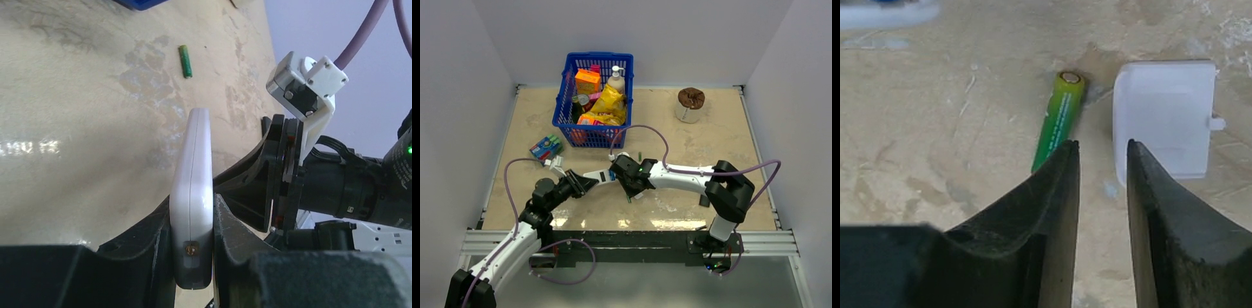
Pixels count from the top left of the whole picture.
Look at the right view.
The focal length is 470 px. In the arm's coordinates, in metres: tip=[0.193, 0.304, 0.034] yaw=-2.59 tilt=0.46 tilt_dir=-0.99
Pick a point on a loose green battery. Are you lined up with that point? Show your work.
Loose green battery: pixel (1057, 115)
Going straight down, the gripper lands at: (1104, 119)
Gap right in the image ~ -0.016 m
Gap up in the image ~ 0.006 m
Image right, in the arm's axes = (cos(yaw), sin(yaw)) = (cos(-2.59), sin(-2.59)) = (-0.852, -0.524)
Image up, in the arm's axes = (-sin(yaw), cos(yaw)) = (0.524, -0.852)
Move = gap right * image right + gap up * image up = -0.016 * (-0.852, -0.524) + 0.006 * (0.524, -0.852) = (0.017, 0.003) m
Goal = tip + move = (0.193, 0.304) + (0.017, 0.003) = (0.210, 0.307) m
Distance to move = sqrt(0.017**2 + 0.003**2) = 0.017 m
Lined up (within 0.02 m)? 0.017 < 0.02, so yes
